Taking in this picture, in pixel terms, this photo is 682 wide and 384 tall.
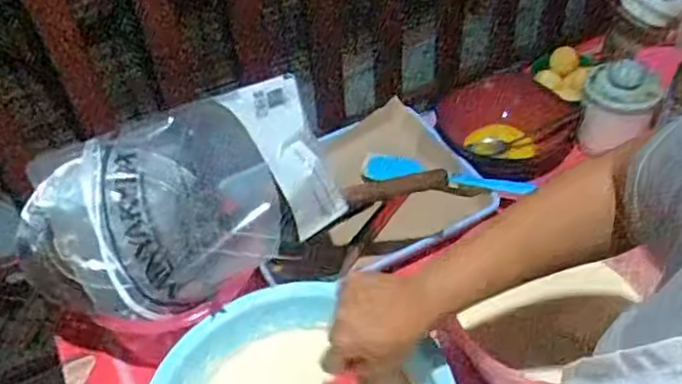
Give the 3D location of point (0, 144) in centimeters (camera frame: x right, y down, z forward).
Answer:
(-67.7, -9.4, 128.5)

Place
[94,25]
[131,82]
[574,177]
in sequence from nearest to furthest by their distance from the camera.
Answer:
[574,177] < [94,25] < [131,82]

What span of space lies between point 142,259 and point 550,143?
567 mm

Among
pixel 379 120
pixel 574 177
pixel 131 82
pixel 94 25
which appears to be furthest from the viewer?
pixel 131 82

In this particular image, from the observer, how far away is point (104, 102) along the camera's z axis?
122.8cm

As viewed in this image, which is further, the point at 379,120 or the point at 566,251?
the point at 379,120

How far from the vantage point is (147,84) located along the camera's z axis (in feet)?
3.847

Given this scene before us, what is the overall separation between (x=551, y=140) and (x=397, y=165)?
8.57 inches

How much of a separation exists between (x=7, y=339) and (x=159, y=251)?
3.089 feet

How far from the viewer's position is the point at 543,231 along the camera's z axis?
0.498m

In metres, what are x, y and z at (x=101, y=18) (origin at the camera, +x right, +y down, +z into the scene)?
(-0.382, -0.278, 1.032)

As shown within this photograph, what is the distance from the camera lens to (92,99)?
1.229m

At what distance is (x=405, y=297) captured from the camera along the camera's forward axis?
531mm

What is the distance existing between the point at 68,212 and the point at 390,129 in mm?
465

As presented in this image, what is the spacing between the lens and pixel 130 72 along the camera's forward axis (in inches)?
45.91

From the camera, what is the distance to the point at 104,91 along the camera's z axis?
1.203m

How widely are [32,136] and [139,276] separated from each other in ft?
2.501

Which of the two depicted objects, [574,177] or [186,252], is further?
[186,252]

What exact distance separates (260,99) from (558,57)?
20.22 inches

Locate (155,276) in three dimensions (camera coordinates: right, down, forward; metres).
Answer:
(-0.193, 0.088, 0.673)

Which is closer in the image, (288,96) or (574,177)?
(574,177)

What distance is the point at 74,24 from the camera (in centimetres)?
106.4

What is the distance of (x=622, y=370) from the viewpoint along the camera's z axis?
291 mm
